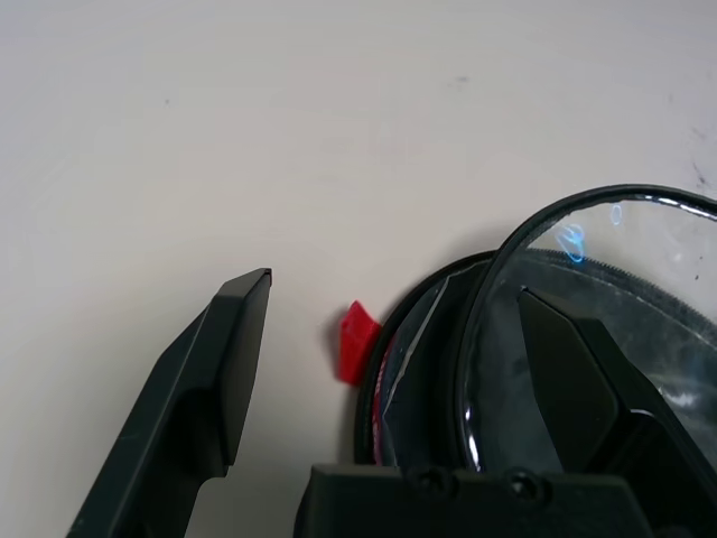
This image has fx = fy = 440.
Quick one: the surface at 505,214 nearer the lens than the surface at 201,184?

No

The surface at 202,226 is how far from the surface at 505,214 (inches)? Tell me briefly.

roughly 5.7in

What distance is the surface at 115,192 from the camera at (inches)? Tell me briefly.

7.2in.

